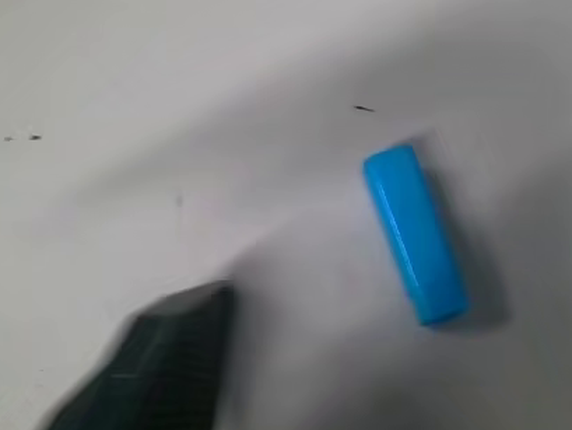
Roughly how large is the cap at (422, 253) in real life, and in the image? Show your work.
True size ≈ 3.4 cm
Opposite edges: (384, 152), (447, 318)
Size in the image = √((447 - 384)² + (318 - 152)²) = 178 px
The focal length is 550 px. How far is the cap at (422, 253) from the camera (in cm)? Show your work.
Distance = focal length · true size / size in the image = 550 · 3.4 / 178 = 10.5 cm
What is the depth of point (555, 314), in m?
0.101
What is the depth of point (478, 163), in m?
0.110
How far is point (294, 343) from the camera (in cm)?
10.2
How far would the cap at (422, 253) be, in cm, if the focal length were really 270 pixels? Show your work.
Distance = focal length · true size / size in the image = 270 · 3.4 / 178 = 5.2 cm
